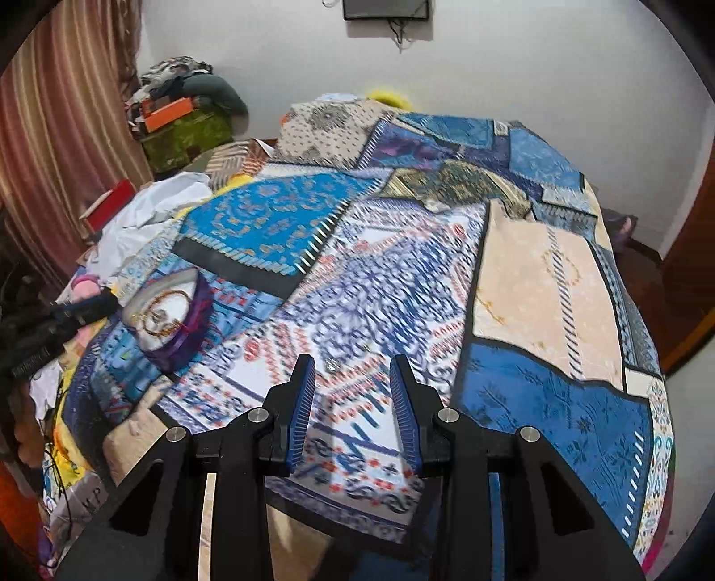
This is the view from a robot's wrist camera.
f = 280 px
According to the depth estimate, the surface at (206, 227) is 31 centimetres from the camera.
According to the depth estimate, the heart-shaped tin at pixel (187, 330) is 20 centimetres from the camera.
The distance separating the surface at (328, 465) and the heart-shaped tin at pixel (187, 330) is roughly 16 centimetres.
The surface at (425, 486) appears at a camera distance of 10 centimetres.
